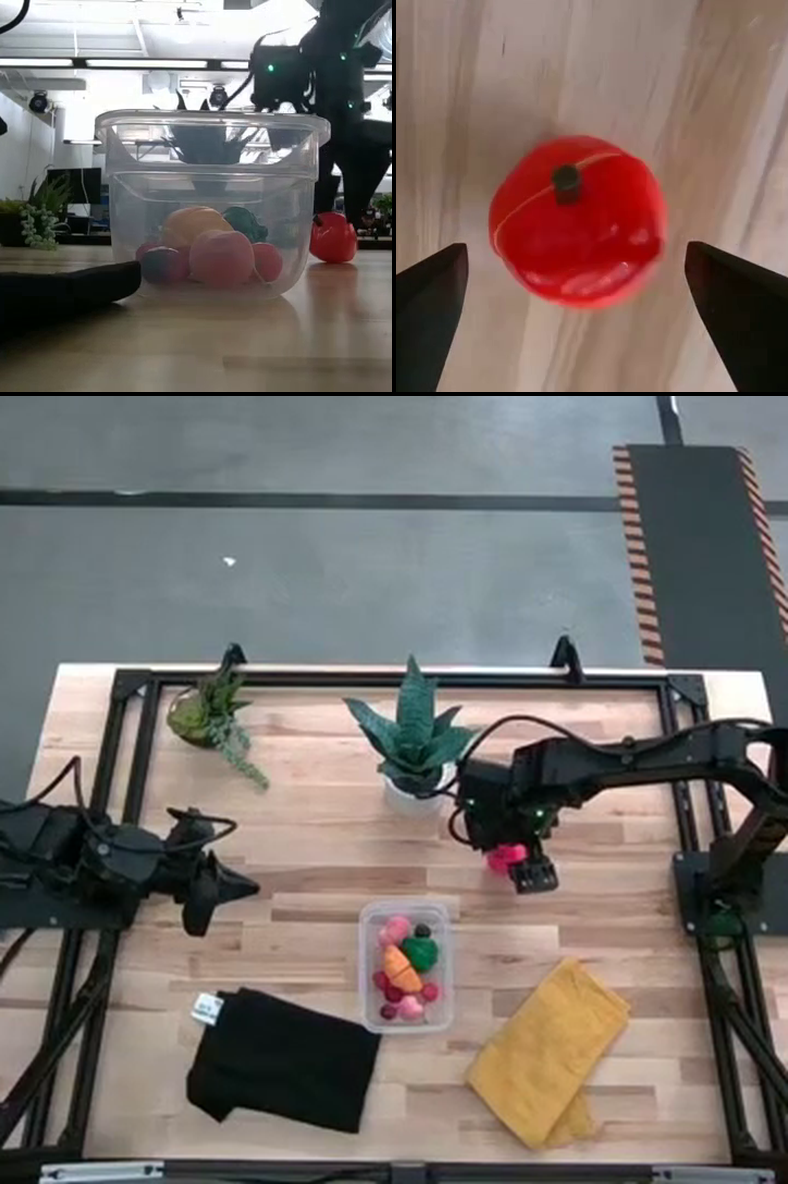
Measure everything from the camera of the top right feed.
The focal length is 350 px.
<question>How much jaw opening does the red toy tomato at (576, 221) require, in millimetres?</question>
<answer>about 53 millimetres</answer>
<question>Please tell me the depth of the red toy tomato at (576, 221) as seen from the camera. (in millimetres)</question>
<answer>about 97 millimetres</answer>
